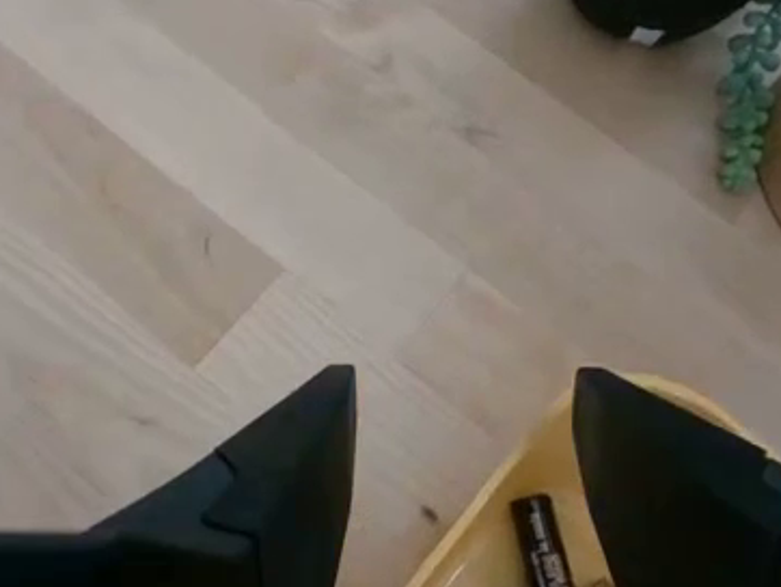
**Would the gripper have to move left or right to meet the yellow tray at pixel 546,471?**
right

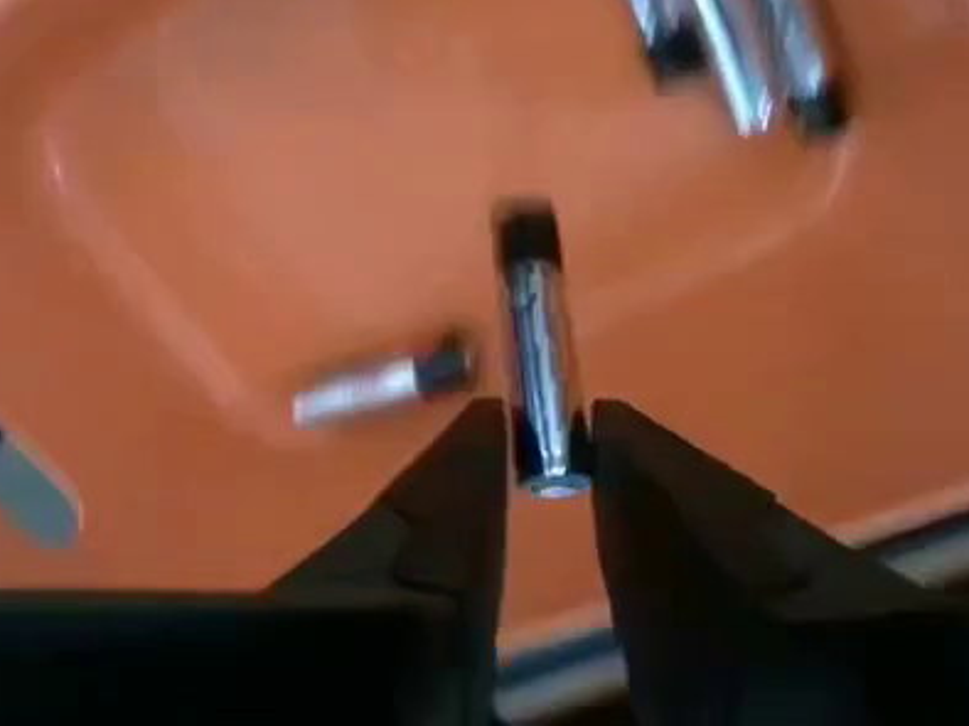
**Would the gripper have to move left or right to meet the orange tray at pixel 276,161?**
left

